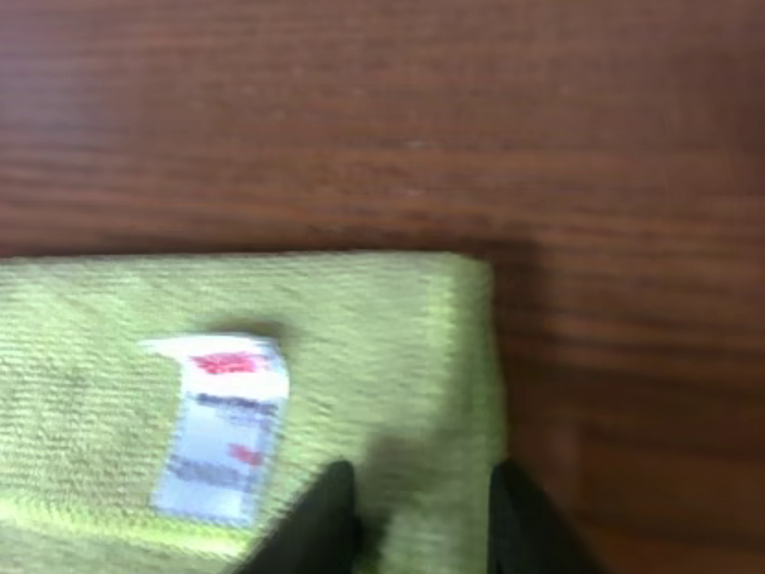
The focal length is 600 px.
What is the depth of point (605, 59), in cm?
14.4
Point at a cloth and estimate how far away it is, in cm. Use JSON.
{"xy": [10, 403], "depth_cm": 12.7}
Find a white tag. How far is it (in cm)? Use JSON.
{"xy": [235, 381], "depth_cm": 11.3}
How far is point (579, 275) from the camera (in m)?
0.13
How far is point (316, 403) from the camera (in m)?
0.11
